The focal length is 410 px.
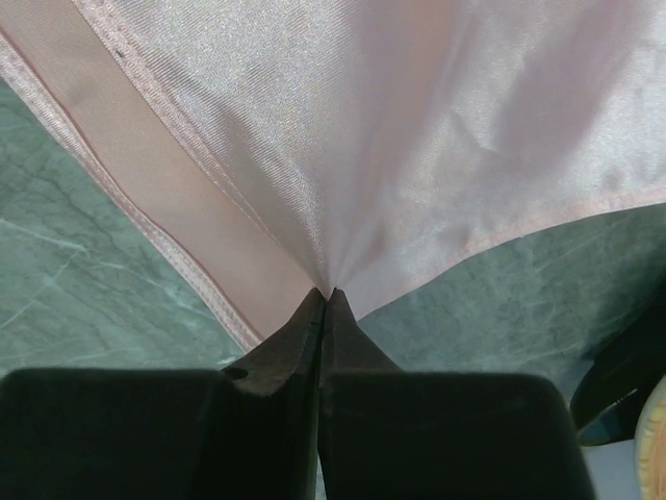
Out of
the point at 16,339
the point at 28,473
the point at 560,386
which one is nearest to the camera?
the point at 28,473

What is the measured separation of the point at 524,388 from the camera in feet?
0.106

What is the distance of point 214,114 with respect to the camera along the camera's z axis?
0.432ft

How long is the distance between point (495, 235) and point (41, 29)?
176mm

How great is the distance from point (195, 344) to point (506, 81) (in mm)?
170

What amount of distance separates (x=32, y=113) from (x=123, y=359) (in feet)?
0.371

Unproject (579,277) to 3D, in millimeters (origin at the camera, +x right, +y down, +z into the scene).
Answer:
(125, 16, 213)

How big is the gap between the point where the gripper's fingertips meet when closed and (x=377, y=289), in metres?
0.041

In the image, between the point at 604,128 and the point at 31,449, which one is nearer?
the point at 31,449

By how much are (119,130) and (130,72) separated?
1.9 cm

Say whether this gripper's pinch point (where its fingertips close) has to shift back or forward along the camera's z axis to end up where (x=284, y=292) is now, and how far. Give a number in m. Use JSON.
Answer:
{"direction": "forward", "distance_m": 0.032}

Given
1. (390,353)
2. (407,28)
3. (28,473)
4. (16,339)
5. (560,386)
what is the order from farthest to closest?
(560,386)
(390,353)
(16,339)
(407,28)
(28,473)

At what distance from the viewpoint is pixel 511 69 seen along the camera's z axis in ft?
0.467

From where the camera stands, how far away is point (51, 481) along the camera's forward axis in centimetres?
2.8

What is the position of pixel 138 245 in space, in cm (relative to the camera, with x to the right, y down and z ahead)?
(-7.7, -0.1, 15.6)

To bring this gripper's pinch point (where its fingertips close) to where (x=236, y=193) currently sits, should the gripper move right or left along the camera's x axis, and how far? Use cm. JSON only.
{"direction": "left", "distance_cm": 3.2}

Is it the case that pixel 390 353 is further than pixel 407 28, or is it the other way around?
pixel 390 353

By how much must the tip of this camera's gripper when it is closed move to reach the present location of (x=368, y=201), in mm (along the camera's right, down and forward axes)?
(16, -36, 10)

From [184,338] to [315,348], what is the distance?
11.8cm

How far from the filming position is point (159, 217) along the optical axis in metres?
0.151

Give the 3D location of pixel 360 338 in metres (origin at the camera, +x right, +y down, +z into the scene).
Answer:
(0.005, 0.021, 0.096)

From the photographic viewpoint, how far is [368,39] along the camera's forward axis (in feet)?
0.418

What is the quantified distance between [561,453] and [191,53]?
0.432ft

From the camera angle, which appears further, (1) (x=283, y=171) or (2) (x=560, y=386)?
(2) (x=560, y=386)

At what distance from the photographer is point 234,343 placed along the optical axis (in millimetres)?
194

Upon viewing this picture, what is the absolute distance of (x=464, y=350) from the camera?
0.230m

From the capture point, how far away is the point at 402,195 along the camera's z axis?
16.1cm
